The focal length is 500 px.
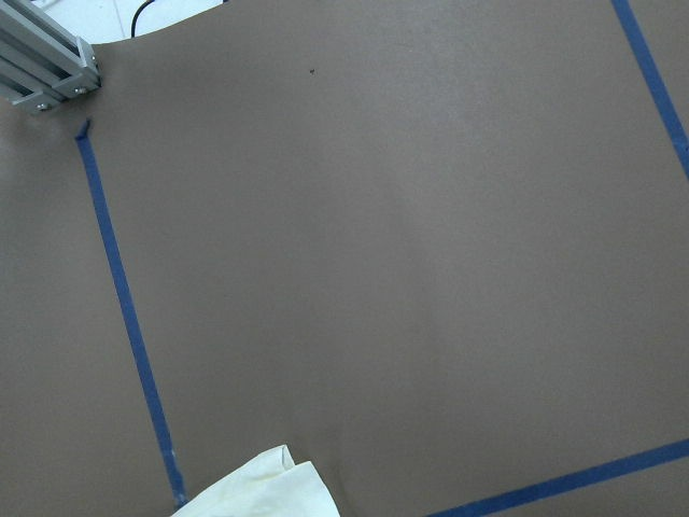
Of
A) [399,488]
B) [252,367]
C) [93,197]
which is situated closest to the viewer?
[399,488]

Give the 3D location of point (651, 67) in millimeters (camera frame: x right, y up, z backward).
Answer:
(205, 127, -332)

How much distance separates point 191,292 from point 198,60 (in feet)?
0.577

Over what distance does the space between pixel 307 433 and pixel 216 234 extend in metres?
0.154

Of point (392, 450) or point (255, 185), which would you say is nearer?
point (392, 450)

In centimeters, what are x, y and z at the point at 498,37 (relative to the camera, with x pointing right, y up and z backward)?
(10.7, 15.4, -34.8)

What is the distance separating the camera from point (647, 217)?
1.059 feet

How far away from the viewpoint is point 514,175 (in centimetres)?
33.8

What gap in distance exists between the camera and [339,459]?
0.334m

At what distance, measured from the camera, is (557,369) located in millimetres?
321

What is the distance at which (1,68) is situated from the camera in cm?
33.3

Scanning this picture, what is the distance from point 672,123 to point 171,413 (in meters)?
0.393

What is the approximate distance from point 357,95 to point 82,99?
0.711 feet

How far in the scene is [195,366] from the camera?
35.5cm

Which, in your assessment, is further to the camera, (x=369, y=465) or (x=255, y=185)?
(x=255, y=185)

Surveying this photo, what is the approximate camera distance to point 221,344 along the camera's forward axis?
1.161 feet

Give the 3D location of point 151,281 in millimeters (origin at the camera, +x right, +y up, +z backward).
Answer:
(-143, -18, -366)

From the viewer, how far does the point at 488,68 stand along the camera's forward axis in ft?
1.140

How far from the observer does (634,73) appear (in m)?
0.333

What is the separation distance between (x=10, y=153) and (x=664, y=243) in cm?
48.2

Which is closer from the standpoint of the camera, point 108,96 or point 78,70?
point 78,70

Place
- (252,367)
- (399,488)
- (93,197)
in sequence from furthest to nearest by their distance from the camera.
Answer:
1. (93,197)
2. (252,367)
3. (399,488)

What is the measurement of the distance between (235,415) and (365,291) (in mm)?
125
